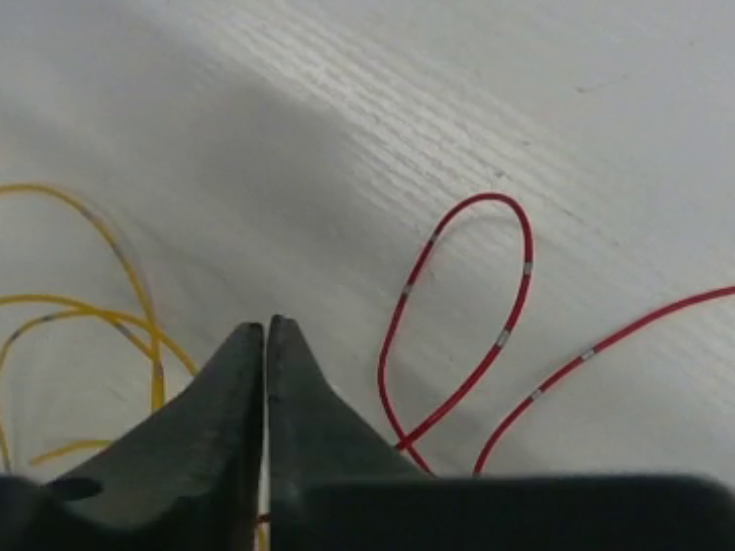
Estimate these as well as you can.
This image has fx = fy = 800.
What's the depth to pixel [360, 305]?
19.1 cm
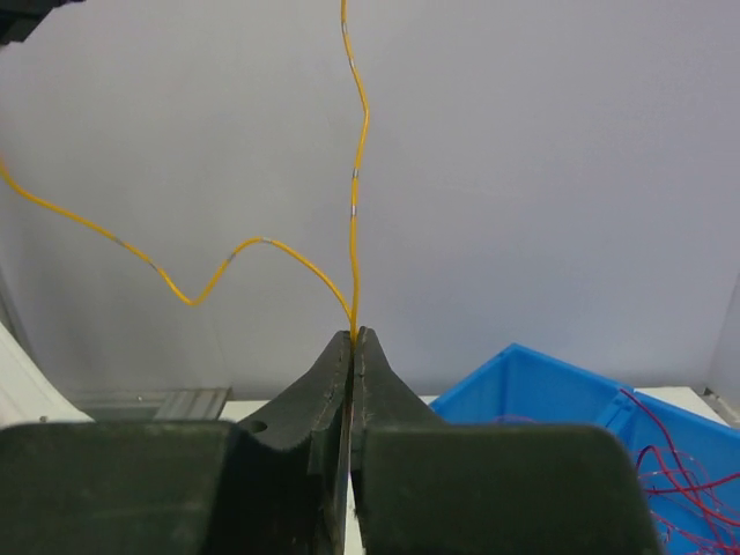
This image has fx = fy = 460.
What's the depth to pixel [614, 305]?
64.5 cm
